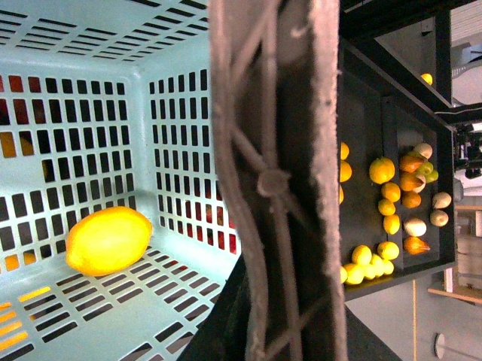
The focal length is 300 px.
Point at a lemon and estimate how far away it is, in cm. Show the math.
Location: (108, 241)
Opposite edges: (98, 210), (118, 270)
Span in pixels = sqrt((118 - 98)^2 + (270 - 210)^2) = 63 px
Physical span ≈ 6.1 cm
Distance from the camera = focal length * physical span / span in pixels = 300 * 6.1 / 63 = 29.0 cm
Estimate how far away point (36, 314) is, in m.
0.250
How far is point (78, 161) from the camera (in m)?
0.297
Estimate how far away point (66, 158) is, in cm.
28.7
